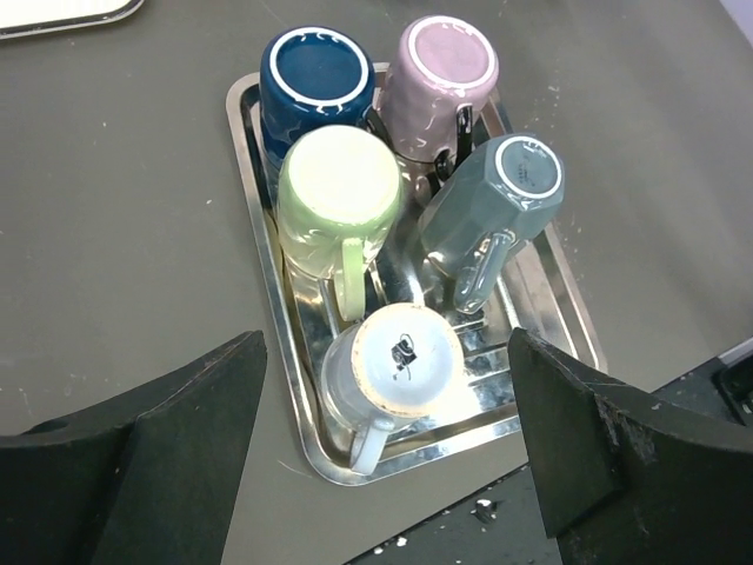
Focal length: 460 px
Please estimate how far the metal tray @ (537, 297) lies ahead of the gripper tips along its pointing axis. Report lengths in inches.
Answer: 6.7 inches forward.
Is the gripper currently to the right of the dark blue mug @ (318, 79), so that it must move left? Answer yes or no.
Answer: Yes
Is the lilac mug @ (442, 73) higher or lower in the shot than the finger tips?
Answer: The lilac mug @ (442, 73) is higher in the shot.
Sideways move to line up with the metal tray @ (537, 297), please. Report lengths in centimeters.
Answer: About 13.3 centimeters to the right, I think.
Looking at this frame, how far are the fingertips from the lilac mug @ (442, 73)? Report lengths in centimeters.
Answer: Roughly 26.8 centimeters.
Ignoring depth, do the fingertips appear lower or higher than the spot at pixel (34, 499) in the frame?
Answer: The fingertips are higher in the frame.
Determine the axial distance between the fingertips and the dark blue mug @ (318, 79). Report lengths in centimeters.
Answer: 23.5 centimeters.
